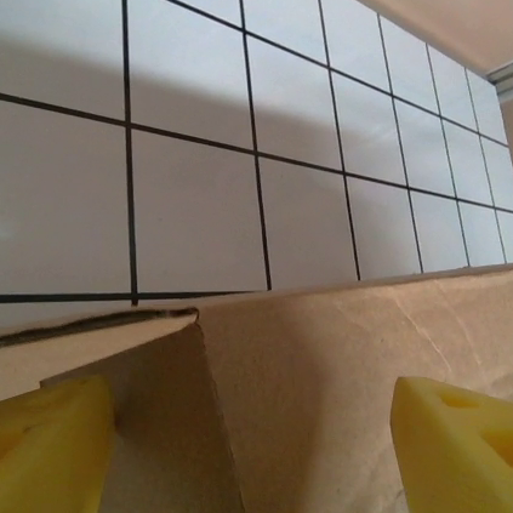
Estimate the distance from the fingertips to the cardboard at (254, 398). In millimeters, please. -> Around 9 mm.
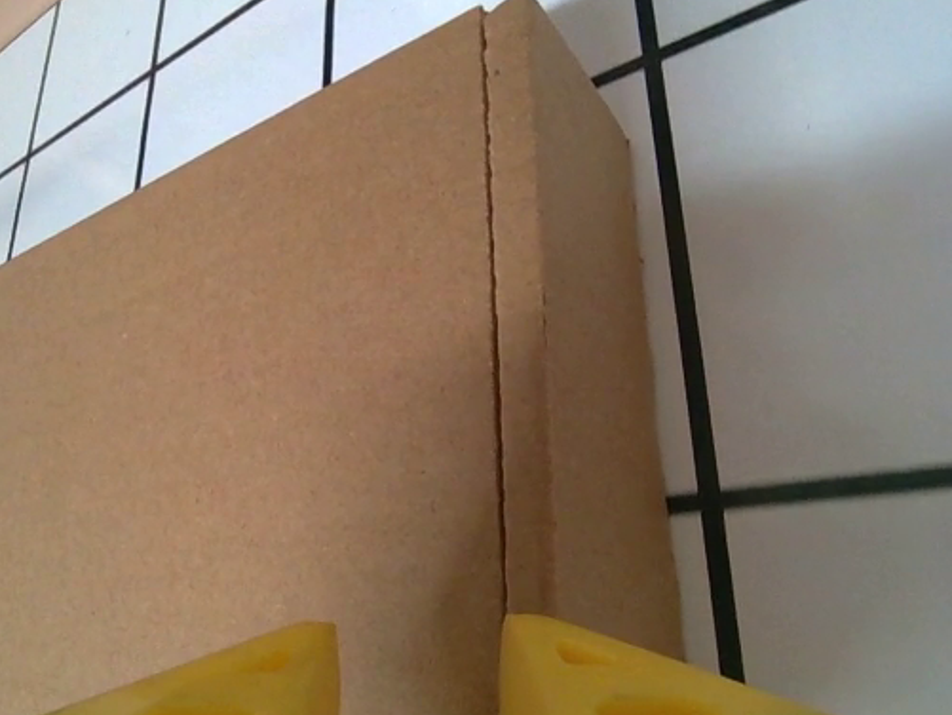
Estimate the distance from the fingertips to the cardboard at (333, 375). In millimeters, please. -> Around 58 mm.
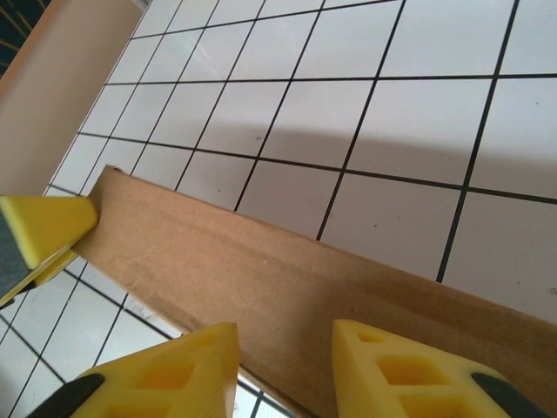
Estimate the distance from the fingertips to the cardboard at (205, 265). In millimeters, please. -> Around 53 mm.
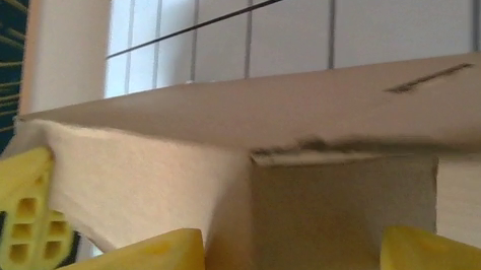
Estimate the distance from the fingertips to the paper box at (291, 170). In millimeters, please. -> Around 23 mm.
